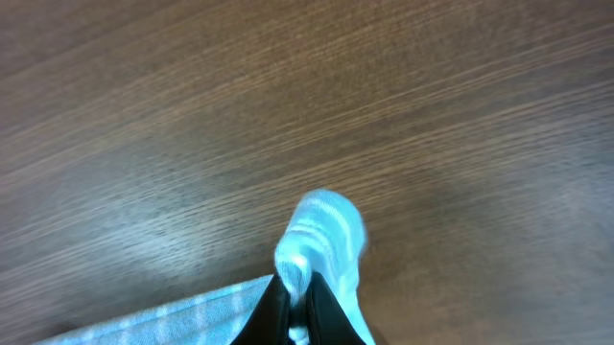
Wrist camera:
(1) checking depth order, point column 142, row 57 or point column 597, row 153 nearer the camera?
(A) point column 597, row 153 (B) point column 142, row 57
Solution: A
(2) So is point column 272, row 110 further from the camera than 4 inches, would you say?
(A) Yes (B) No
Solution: A
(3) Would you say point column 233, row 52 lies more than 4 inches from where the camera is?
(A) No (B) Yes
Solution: B
